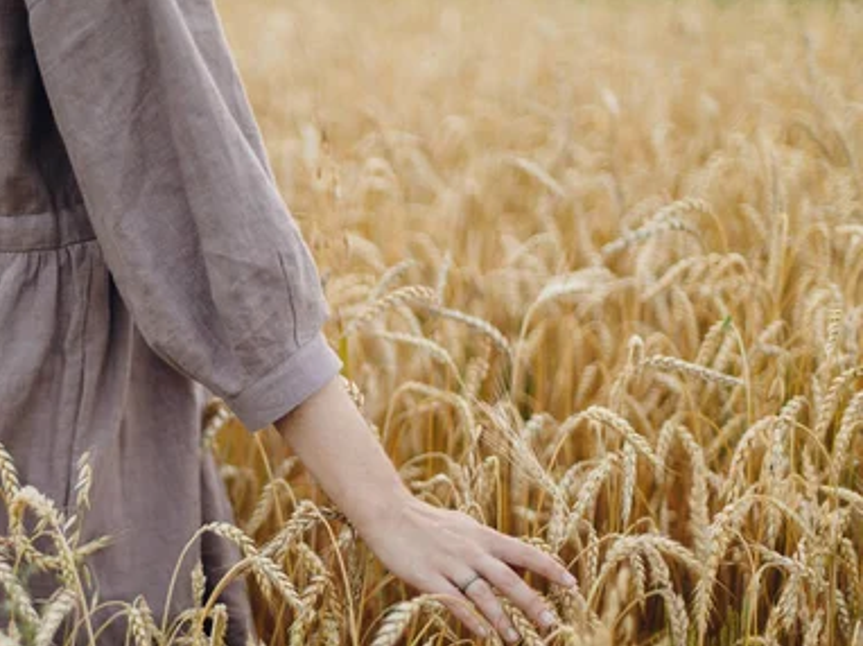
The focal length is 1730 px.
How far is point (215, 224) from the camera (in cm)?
150.4
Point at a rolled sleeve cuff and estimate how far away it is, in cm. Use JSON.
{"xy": [285, 385], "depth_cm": 153.0}
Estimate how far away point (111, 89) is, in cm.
149.2
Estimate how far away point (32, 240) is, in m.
1.614
